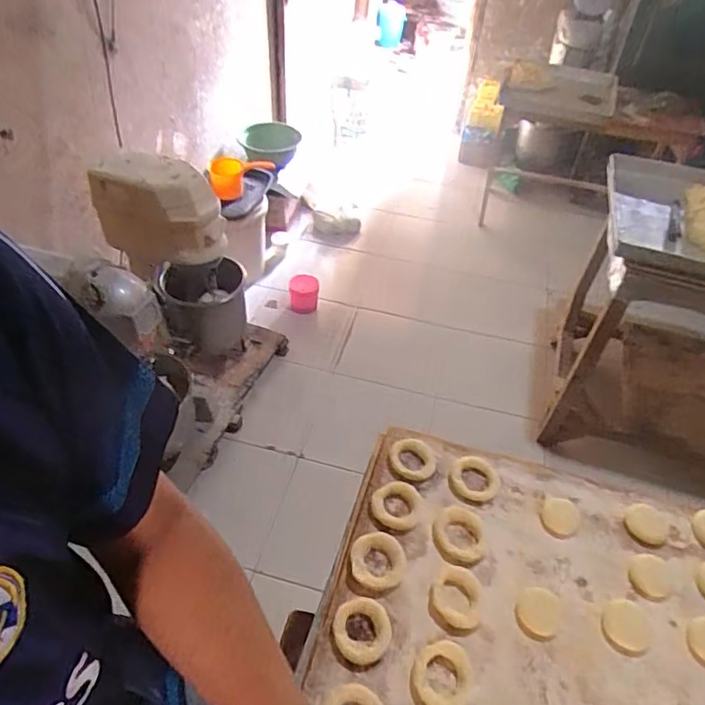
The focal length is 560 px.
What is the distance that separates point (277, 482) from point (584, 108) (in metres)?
2.147

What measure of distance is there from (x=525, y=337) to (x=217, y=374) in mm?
1266

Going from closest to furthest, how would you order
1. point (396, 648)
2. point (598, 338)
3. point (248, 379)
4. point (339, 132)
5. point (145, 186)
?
point (396, 648)
point (145, 186)
point (598, 338)
point (248, 379)
point (339, 132)

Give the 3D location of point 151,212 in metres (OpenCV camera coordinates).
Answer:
(-0.538, -0.373, 1.497)

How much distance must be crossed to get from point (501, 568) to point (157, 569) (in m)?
0.411

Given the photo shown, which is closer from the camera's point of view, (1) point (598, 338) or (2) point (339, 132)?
(1) point (598, 338)

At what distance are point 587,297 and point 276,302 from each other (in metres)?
1.244

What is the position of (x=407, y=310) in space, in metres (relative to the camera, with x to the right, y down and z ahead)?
(0.274, -0.212, 2.795)

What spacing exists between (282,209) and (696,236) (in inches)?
59.94

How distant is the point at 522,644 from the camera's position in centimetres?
60.5

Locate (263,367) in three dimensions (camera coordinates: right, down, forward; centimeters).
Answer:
(-32.3, 5.4, 203.8)

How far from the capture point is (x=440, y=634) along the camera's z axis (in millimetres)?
609

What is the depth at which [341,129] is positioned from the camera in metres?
2.701

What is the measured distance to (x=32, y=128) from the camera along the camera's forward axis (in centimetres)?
143.1

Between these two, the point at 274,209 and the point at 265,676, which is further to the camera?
the point at 274,209

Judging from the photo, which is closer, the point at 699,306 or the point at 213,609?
the point at 213,609

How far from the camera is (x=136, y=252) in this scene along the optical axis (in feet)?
5.341

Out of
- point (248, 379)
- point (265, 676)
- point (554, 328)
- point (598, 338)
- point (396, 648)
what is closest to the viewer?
point (265, 676)

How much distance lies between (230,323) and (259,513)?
0.624 metres

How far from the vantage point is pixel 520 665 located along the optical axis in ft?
1.940

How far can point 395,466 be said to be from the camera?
29.29 inches

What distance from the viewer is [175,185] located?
142.5 centimetres

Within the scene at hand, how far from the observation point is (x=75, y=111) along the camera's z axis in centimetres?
148.8
